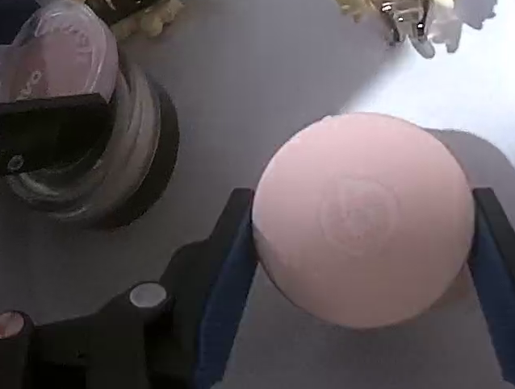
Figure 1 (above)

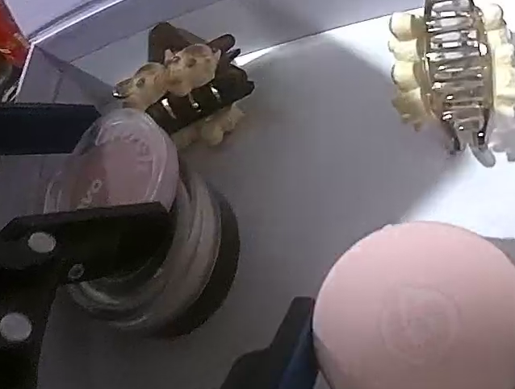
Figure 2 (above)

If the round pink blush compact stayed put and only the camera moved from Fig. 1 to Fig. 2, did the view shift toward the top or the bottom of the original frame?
the top
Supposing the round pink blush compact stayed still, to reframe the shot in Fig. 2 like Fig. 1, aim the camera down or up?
down
